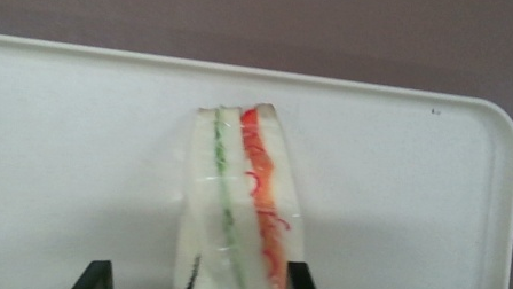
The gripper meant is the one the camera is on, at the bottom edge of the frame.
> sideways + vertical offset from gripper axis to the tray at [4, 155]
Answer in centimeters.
The gripper should go 11.9 centimeters left and 2.6 centimeters up.
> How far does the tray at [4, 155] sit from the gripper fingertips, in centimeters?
It measures 15.5 centimeters.
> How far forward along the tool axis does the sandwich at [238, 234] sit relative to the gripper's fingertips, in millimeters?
The sandwich at [238, 234] is 61 millimeters ahead.
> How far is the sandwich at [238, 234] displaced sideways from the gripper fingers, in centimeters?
Close to 1.5 centimeters right.
